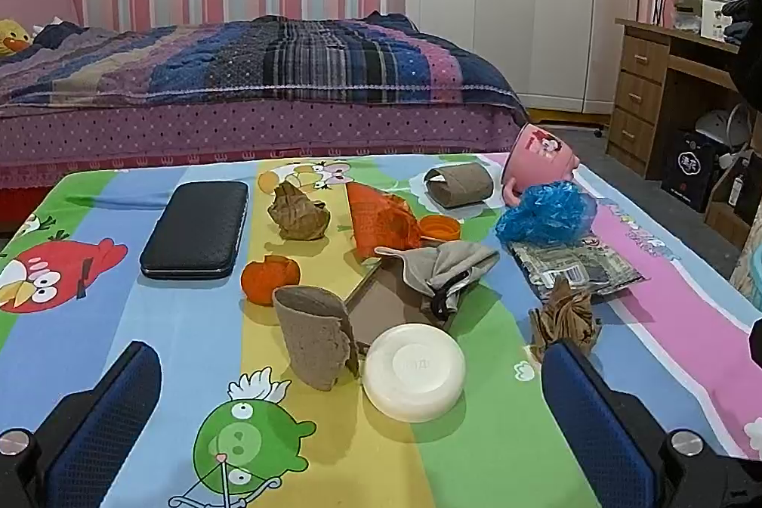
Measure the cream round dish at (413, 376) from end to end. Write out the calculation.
Physical size ~ 5.8 cm
Edge pixels: (364, 360), (463, 384)
Size in the image = sqrt((463 - 364)**2 + (384 - 360)**2) = 102 px
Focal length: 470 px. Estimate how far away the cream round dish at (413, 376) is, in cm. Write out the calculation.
Depth = focal length * physical size / size in the image = 470 * 5.8 / 102 = 26.7 cm
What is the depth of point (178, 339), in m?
0.30
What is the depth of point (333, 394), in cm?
26.3
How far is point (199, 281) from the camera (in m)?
0.36
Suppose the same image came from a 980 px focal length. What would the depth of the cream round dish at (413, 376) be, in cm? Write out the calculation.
Depth = focal length * physical size / size in the image = 980 * 5.8 / 102 = 55.7 cm
